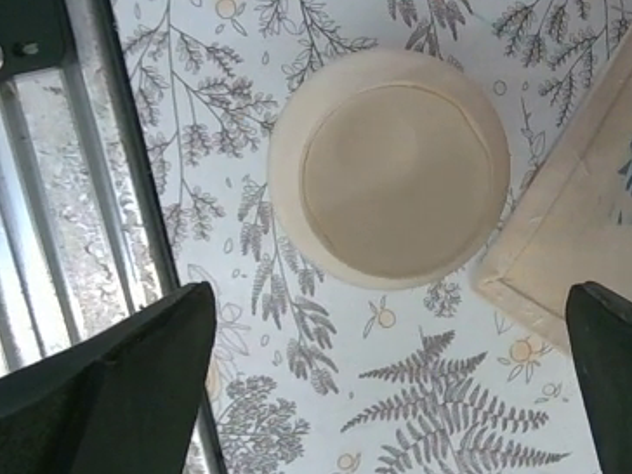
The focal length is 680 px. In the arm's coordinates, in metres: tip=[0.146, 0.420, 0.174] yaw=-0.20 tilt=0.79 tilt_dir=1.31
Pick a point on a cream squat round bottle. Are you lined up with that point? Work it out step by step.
Cream squat round bottle: pixel (389, 165)
Where the gripper would land if lowered vertically: (388, 278)
Gap right in the picture ≈ 0.001 m
Gap up in the picture ≈ 0.028 m
Picture right, in the arm's axes = (cos(yaw), sin(yaw)) = (cos(-0.20), sin(-0.20)) = (0.980, -0.199)
Picture up, in the arm's axes = (-sin(yaw), cos(yaw)) = (0.199, 0.980)
Move = gap right × picture right + gap up × picture up = 0.001 × (0.980, -0.199) + 0.028 × (0.199, 0.980) = (0.007, 0.027) m
New position = tip + move = (0.146, 0.420) + (0.007, 0.027) = (0.153, 0.447) m
Length of the move = √(0.007² + 0.027²) = 0.028 m
Lined up (within 0.02 m)? 0.028 ≥ 0.02, so no
